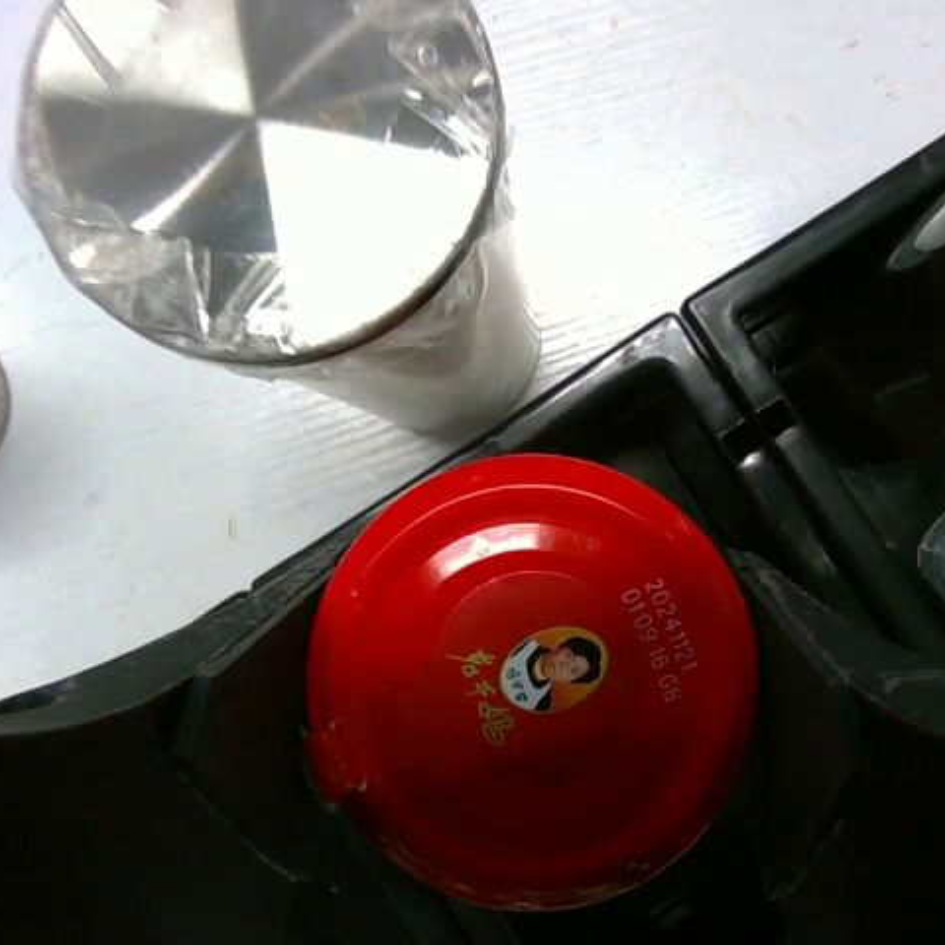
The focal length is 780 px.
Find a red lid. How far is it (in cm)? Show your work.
Pixel: (532, 668)
Edge pixels: (308, 682), (755, 682)
Size in pixels = 755 - 308 = 447 px
Actual size ≈ 6.3 cm
Distance from the camera = focal length × actual size / size in pixels = 780 × 6.3 / 447 = 11.0 cm
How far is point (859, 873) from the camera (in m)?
0.08
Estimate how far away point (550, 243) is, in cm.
26.0
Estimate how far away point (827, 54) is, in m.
0.26
